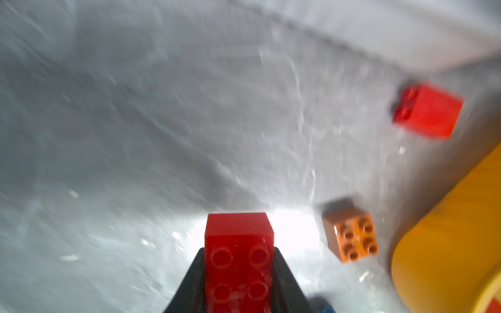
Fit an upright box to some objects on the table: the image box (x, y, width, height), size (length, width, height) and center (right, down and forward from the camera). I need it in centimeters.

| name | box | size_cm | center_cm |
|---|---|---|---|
| orange toy brick | [323, 207, 56, 56] | [3.5, 3.4, 2.3] | [8.1, 5.9, 15.0] |

